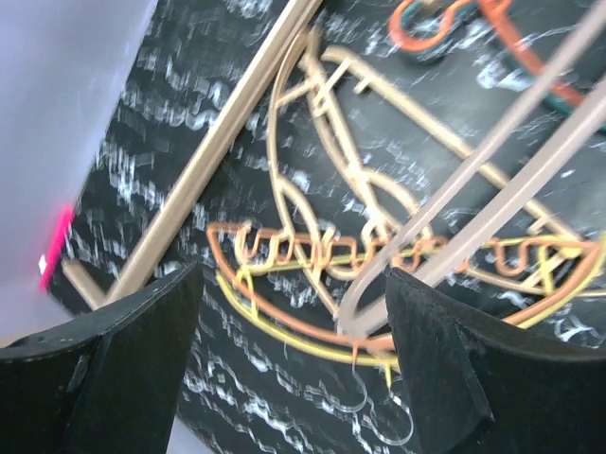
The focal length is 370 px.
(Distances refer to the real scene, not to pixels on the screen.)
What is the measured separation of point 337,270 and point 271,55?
0.886 feet

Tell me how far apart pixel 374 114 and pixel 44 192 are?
53.6cm

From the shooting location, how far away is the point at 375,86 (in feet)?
1.391

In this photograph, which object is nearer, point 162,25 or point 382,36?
point 382,36

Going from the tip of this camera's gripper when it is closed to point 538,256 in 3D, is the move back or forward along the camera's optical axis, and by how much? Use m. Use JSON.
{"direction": "forward", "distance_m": 0.191}

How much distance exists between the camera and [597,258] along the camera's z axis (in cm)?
31.4

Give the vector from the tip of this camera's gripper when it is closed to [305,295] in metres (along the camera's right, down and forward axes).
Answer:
(0.013, 0.062, 0.308)

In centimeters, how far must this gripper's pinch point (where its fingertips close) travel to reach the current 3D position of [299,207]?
29.9

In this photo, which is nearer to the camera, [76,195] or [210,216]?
[210,216]

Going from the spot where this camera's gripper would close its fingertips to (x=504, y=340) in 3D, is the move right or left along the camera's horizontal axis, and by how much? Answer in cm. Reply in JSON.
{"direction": "right", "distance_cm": 4.6}

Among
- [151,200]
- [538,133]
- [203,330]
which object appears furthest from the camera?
[151,200]

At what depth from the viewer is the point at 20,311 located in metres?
0.593

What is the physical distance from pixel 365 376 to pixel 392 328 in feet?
1.058

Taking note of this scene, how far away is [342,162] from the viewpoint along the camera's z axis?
43.7 centimetres

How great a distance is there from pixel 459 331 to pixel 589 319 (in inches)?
14.07

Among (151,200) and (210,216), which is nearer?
(210,216)

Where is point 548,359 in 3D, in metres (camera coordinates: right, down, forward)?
(0.040, 0.021, 0.058)

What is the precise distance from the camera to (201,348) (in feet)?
1.696

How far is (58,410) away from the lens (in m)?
0.062

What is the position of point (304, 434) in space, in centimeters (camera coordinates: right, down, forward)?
(1.0, 25.2, 45.3)

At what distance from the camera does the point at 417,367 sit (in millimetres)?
108

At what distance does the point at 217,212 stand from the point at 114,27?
0.330 m

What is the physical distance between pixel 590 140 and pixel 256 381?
455 millimetres

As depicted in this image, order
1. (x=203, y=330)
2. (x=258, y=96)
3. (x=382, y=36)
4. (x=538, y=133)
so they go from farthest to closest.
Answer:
(x=203, y=330)
(x=258, y=96)
(x=382, y=36)
(x=538, y=133)

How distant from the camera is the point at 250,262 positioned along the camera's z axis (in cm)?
48.7

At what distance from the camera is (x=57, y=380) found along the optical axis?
0.061 m

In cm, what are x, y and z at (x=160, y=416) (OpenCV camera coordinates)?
(-3.9, 5.4, 10.6)
